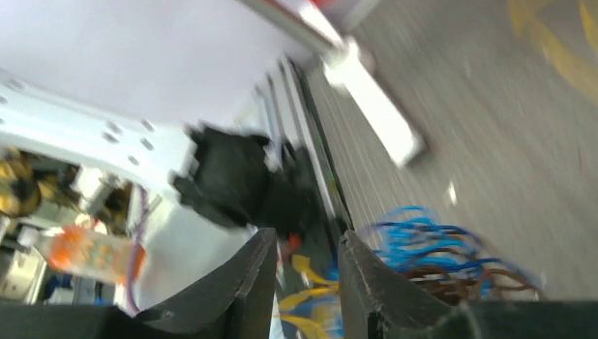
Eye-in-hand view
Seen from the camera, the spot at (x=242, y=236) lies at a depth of 0.562 m.
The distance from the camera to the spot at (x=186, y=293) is 0.088 m.
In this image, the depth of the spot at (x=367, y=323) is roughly 0.067 m.
